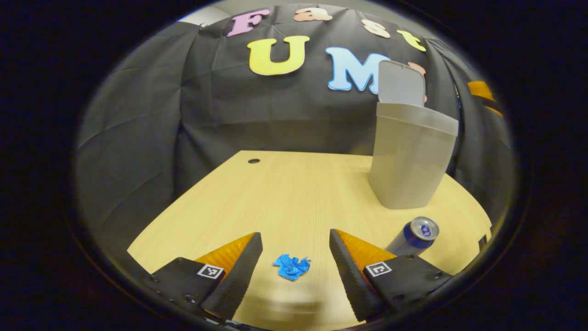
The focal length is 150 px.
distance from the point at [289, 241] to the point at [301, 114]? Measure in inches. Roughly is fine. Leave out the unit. 27
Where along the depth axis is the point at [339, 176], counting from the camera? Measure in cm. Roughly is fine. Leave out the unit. 54
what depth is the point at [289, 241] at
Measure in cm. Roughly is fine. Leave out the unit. 27
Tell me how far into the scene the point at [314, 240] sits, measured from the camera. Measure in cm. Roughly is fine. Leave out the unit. 27
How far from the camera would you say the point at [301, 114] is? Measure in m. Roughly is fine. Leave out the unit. 0.72
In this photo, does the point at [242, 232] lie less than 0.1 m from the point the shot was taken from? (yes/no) No.
